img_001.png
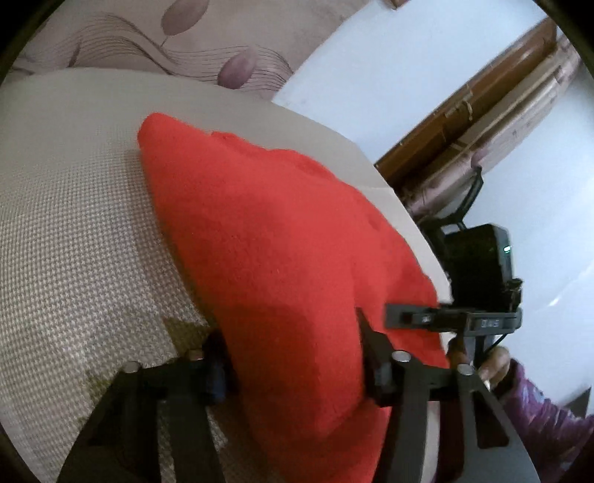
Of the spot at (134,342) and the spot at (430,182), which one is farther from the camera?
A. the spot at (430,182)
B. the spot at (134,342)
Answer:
A
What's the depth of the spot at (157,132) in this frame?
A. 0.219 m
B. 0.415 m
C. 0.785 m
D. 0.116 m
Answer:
D
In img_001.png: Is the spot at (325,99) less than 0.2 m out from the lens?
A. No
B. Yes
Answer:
A
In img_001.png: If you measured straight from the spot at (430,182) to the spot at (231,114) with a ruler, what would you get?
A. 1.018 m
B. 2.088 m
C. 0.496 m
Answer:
A
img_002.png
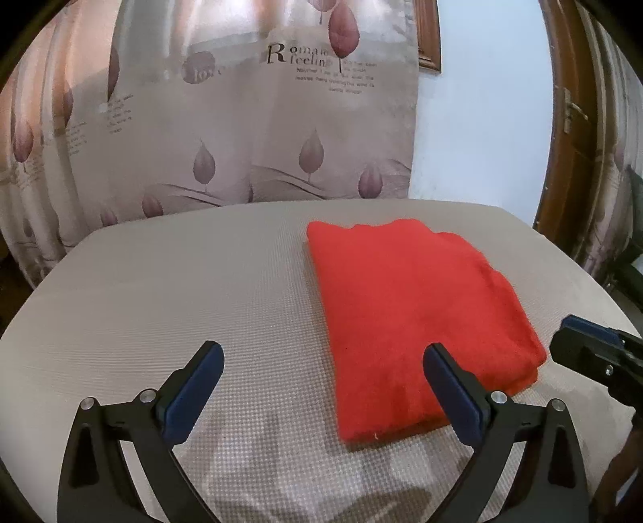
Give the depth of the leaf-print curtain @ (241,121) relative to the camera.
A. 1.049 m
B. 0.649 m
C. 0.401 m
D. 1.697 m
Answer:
C
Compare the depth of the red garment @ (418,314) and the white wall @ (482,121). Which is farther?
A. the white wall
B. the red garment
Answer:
A
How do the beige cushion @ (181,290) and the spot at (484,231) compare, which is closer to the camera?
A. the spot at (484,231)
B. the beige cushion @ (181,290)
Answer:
B
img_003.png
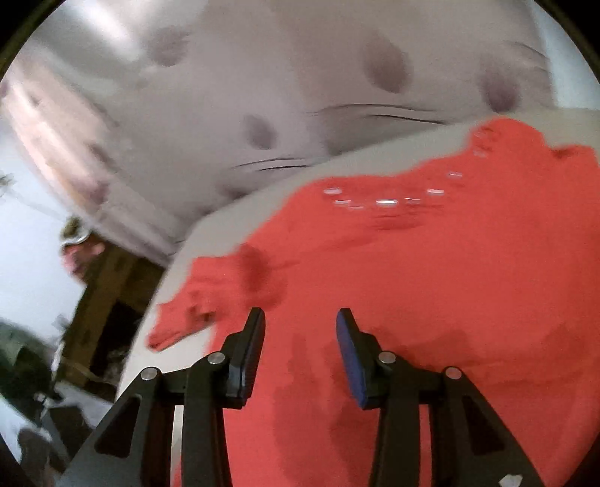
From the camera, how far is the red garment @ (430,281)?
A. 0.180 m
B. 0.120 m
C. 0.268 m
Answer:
B
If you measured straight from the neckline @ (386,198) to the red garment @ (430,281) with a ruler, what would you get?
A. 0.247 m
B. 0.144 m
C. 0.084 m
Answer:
C
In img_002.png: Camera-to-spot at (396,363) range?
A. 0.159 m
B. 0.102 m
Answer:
A
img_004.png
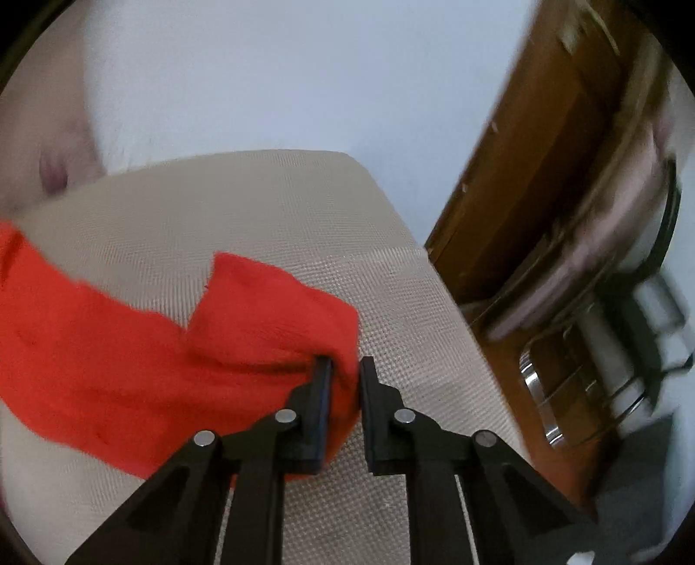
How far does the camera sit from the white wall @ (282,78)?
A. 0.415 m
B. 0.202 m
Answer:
B
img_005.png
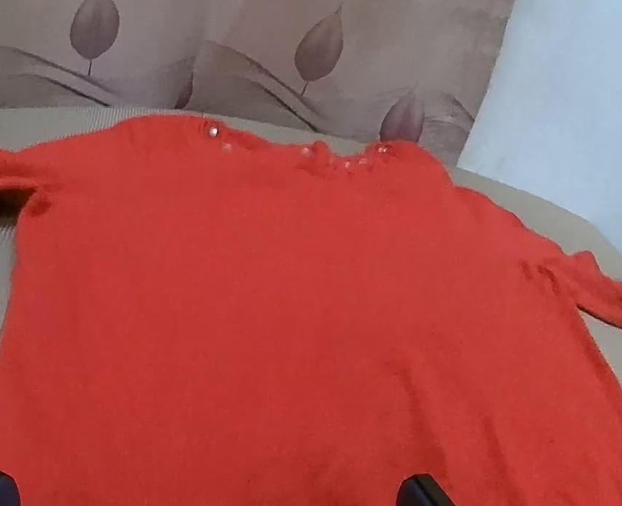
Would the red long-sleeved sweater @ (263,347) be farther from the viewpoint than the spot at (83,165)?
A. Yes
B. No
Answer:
B
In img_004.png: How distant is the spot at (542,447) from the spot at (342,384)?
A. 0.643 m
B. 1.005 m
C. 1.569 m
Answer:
B
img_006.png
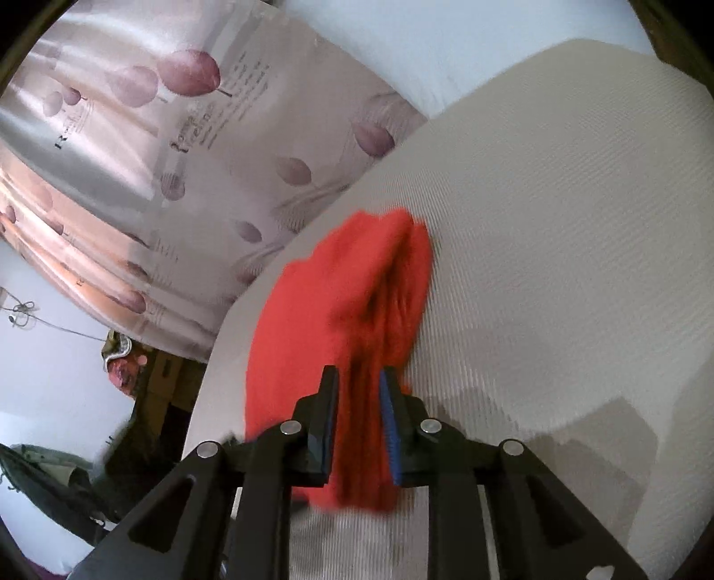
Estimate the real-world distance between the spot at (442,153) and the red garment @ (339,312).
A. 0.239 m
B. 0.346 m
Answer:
A
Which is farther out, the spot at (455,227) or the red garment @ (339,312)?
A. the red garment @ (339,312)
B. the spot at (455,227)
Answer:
B
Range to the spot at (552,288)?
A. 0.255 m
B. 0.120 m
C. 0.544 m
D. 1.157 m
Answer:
B
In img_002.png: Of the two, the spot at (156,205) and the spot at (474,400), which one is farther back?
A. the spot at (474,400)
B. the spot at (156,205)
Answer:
B
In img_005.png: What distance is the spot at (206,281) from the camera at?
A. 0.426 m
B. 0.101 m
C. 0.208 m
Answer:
C
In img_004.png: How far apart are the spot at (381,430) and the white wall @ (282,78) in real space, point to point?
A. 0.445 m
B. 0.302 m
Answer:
B
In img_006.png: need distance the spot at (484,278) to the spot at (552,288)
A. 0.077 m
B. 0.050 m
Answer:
B
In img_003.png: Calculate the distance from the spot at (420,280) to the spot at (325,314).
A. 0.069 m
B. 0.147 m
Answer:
A
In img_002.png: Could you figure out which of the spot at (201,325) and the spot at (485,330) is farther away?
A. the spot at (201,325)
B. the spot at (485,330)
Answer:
A
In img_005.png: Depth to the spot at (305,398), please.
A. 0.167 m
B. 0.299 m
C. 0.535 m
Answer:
A
